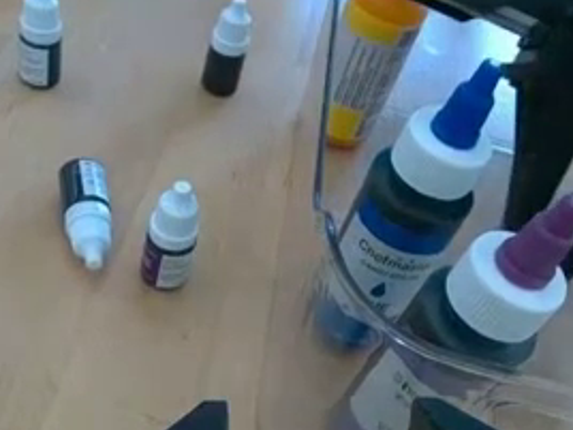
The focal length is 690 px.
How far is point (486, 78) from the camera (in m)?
0.19
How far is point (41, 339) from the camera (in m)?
0.25
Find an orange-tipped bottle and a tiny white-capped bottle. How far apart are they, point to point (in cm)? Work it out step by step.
Orange-tipped bottle: at (381, 20), depth: about 29.4 cm
Tiny white-capped bottle: at (39, 22), depth: about 30.2 cm
Offset across the image: about 14.8 cm
Depth offset = 30.2 - 29.4 = 0.8 cm
Total distance = sqrt(offset across the image^2 + depth offset^2) = sqrt(14.8^2 + 0.8^2) = 14.8 cm
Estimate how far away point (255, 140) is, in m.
0.34
